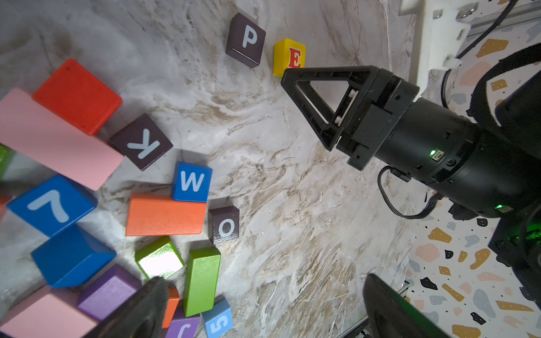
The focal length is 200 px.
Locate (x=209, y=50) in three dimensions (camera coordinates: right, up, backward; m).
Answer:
(-0.054, 0.098, -0.175)

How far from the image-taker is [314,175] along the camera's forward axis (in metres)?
0.286

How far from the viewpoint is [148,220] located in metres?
0.155

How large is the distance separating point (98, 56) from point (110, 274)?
0.151 m

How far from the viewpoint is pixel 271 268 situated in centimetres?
26.8

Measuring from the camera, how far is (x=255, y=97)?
0.209 metres

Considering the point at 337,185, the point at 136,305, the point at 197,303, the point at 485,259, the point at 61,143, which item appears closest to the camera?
the point at 136,305

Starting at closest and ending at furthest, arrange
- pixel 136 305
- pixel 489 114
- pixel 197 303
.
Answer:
pixel 136 305 → pixel 489 114 → pixel 197 303

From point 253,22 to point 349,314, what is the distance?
532 mm

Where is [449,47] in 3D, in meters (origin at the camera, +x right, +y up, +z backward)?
(0.130, 0.083, -0.149)

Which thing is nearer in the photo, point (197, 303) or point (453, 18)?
point (453, 18)

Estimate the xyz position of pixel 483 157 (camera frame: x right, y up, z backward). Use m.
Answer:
(0.152, 0.008, -0.146)

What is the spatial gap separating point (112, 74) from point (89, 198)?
83 millimetres

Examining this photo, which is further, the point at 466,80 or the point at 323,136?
the point at 466,80

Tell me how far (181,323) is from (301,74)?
0.819 ft

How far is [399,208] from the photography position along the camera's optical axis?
1.622ft

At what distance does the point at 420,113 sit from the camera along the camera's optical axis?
15.5cm

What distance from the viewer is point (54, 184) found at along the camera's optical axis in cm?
12.0

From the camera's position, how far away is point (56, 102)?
10.6 cm

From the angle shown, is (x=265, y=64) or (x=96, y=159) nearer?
(x=96, y=159)

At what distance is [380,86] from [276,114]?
0.368 feet

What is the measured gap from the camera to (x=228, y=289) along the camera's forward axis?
232mm

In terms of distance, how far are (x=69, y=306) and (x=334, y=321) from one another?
1.427ft
